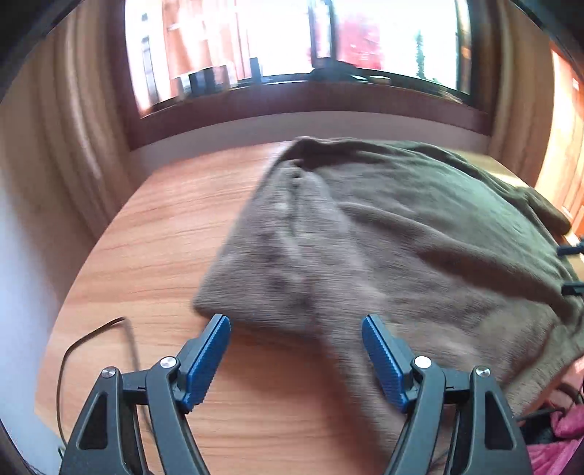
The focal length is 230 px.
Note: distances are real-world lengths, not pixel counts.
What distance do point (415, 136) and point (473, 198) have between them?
55.2cm

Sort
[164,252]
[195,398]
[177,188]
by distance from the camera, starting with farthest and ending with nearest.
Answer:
[177,188], [164,252], [195,398]

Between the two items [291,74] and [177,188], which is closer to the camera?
[177,188]

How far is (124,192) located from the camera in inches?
27.28

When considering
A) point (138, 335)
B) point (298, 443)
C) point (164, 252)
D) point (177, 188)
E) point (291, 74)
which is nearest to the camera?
point (298, 443)

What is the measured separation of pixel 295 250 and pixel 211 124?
27.59 inches

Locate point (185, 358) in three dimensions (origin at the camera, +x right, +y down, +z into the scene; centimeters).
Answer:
(-4.2, 4.1, 7.3)

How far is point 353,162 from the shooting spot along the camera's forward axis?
0.380m

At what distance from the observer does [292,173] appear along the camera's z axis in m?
0.312

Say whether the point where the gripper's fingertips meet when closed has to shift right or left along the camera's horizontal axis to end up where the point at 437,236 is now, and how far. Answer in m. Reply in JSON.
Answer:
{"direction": "right", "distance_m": 0.147}

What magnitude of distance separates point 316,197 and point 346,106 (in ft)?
1.911

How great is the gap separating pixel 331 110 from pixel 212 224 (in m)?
0.601

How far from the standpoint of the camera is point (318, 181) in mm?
306

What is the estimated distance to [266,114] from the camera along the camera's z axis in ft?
2.130

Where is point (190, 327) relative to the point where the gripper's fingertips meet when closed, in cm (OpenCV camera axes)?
(-10.0, 3.8, 6.3)

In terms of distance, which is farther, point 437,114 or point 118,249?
point 437,114

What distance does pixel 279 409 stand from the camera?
0.129 meters

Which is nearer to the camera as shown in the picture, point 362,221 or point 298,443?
point 298,443

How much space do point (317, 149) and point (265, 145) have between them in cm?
22.7

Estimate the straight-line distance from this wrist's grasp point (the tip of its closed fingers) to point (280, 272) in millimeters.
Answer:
52

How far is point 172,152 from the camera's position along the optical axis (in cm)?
70.4

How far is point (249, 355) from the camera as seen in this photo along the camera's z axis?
161mm

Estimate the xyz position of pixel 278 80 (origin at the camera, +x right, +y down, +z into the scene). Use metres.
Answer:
(-0.053, -0.588, 0.604)

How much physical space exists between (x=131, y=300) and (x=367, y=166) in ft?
1.374

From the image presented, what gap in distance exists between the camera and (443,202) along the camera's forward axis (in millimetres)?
279

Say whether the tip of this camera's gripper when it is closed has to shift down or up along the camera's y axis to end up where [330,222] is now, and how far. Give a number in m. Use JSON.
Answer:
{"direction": "up", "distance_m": 0.065}

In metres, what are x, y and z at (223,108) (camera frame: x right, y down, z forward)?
(-0.238, -0.486, 0.620)
